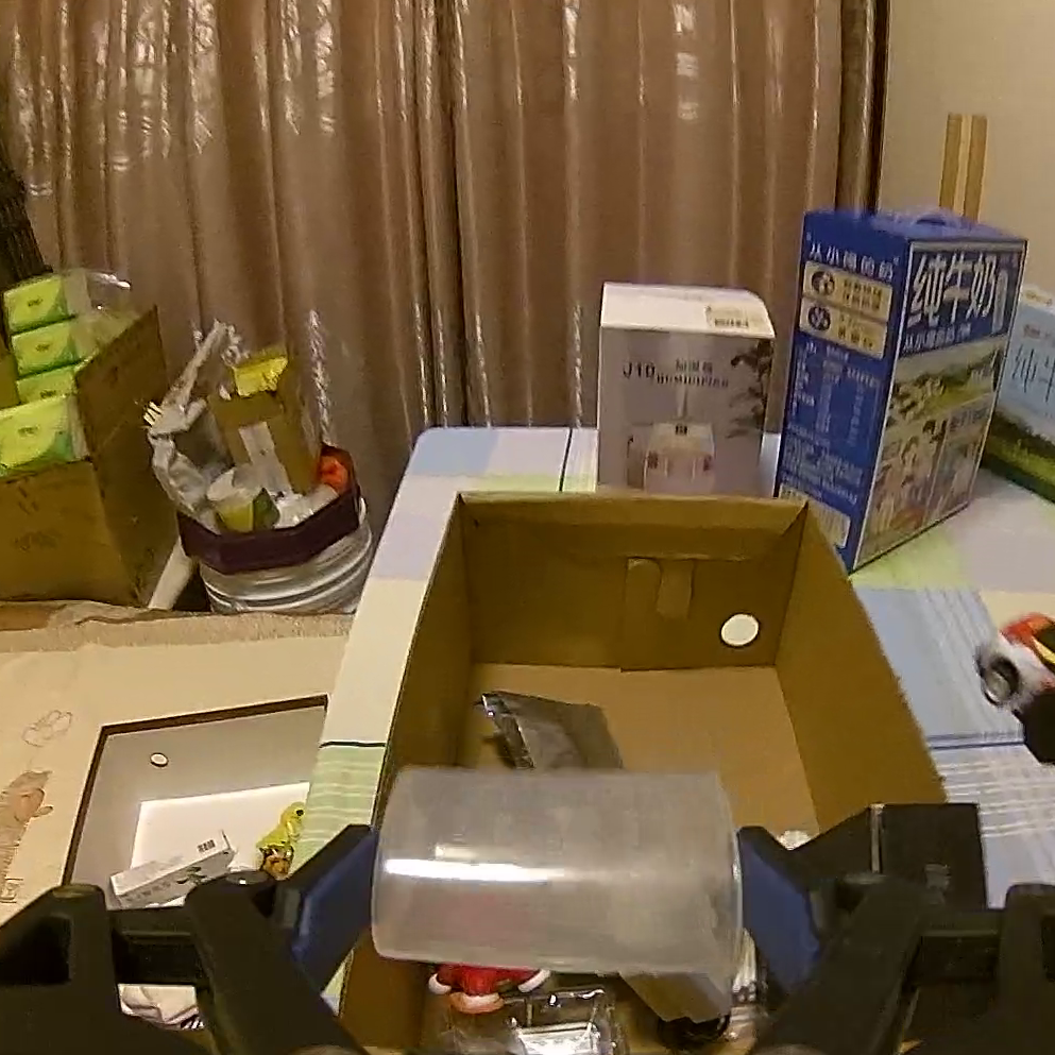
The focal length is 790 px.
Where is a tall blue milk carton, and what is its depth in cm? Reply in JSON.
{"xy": [902, 327], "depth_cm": 48.7}
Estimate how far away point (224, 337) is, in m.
1.128
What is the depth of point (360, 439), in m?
1.741
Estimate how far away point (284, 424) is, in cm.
108.4
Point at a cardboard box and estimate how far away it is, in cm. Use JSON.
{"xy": [684, 356], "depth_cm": 56.4}
